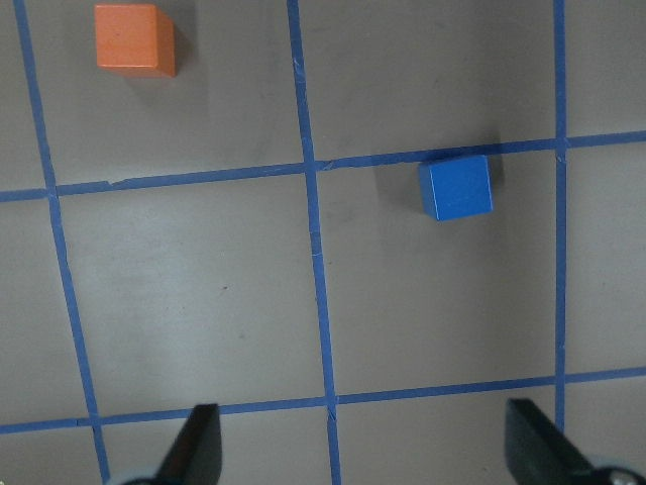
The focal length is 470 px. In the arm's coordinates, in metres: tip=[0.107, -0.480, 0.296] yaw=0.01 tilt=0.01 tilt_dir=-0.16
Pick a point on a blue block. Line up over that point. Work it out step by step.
Blue block: pixel (456, 186)
Going straight down, the gripper lands at: (335, 267)
Error right in the picture ≈ 0.103 m
Error up in the picture ≈ 0.075 m
Picture right, in the arm's axes = (cos(yaw), sin(yaw)) = (cos(0.01), sin(0.01)) = (1.000, 0.010)
Picture up, in the arm's axes = (-sin(yaw), cos(yaw)) = (-0.010, 1.000)
Move = error right × picture right + error up × picture up = 0.103 × (1.000, 0.010) + 0.075 × (-0.010, 1.000) = (0.102, 0.076) m
Target = tip + move = (0.107, -0.480) + (0.102, 0.076) = (0.209, -0.404) m
Length of the move = √(0.102² + 0.076²) = 0.127 m
Lined up to begin with (within 0.02 m)? 0.127 ≥ 0.02, so no
